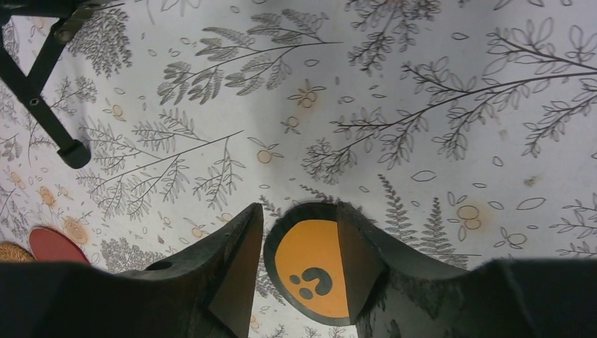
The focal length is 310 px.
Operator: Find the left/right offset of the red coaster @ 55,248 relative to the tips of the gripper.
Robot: Left by 24.5 cm
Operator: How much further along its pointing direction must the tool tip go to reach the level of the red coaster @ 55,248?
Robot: 5.3 cm
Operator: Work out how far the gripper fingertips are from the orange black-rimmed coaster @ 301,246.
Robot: 4.3 cm
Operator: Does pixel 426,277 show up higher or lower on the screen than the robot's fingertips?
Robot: Lower
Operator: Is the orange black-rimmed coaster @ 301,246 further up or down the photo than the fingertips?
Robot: Down
